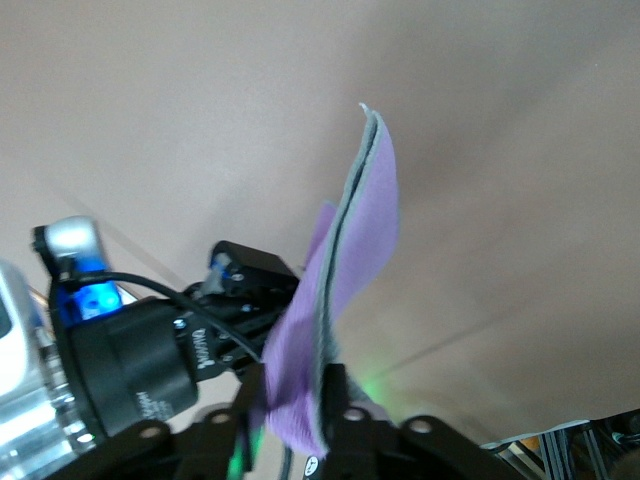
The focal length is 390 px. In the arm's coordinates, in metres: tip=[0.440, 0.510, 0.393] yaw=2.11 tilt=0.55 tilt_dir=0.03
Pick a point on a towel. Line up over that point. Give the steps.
Towel: pixel (360, 229)
Where the gripper would land: (296, 382)
Gap right in the image ≈ 0.016 m
Gap up in the image ≈ 0.052 m
Image right, in the arm's axes = (cos(yaw), sin(yaw)) = (cos(2.11), sin(2.11)) = (-0.513, 0.858)
Image up, in the arm's axes = (-sin(yaw), cos(yaw)) = (-0.858, -0.513)
Move = gap right · image right + gap up · image up = 0.016 · (-0.513, 0.858) + 0.052 · (-0.858, -0.513) = (-0.053, -0.013) m
Goal = tip + move = (0.440, 0.510) + (-0.053, -0.013) = (0.387, 0.497) m
Distance to move = √((-0.053)² + (-0.013)²) = 0.055 m
Lined up before moving (within 0.02 m)? 0.055 ≥ 0.02, so no
